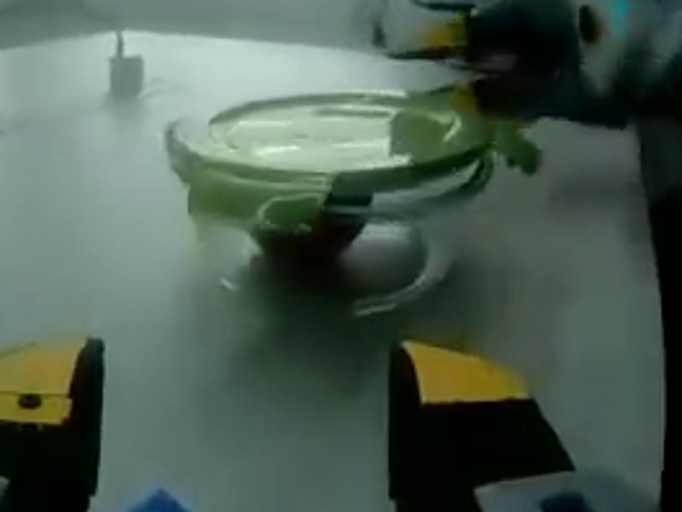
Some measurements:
The distance between the camera and point (x=14, y=418) comes out to 7.5 cm.
The real-world distance between point (x=178, y=9) and point (x=590, y=405) is approximately 197.7 cm.
The additional distance from the camera to point (x=613, y=209), beyond point (x=225, y=428), is 20.4 cm.
distance from point (x=642, y=32) to point (x=168, y=19) is roughly 192.3 cm
The photo places point (x=178, y=9) at a depth of 178.8 cm.
Along the camera's viewing axis, point (x=590, y=405) is 21.4 cm out.
Point (x=168, y=19) appears at a camera distance of 182.2 cm.
The z-distance from the camera to point (x=642, y=32) is 26.0 cm.
